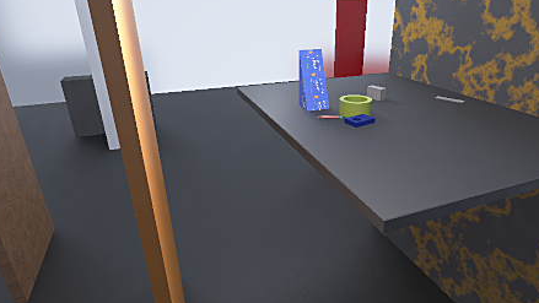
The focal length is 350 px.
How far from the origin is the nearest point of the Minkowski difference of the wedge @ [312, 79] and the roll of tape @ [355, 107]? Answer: About 4.5 centimeters.
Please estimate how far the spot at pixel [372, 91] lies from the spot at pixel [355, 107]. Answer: About 25.1 centimeters.
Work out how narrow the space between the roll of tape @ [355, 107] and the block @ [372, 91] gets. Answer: About 13.8 centimeters.
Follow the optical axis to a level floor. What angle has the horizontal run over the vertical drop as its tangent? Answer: About 66°.
